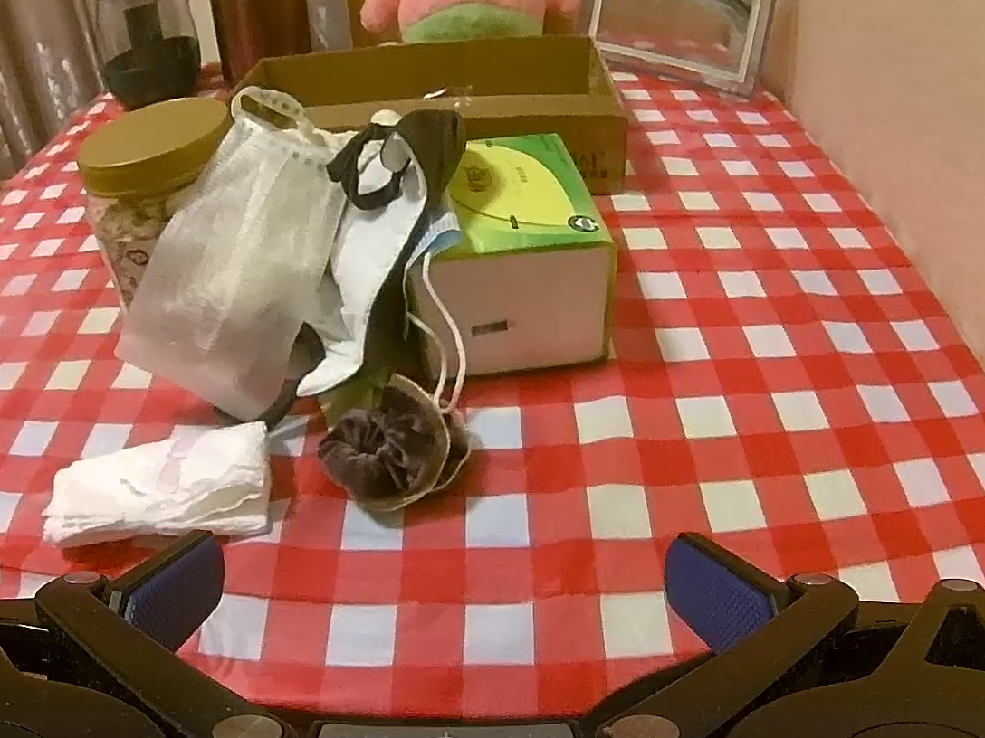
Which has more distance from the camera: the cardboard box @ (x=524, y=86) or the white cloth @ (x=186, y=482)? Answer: the cardboard box
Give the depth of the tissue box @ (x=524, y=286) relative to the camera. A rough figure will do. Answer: 32 centimeters
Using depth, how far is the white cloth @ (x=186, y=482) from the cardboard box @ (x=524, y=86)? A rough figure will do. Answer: 52 centimeters
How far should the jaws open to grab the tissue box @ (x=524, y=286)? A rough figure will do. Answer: 8 centimeters
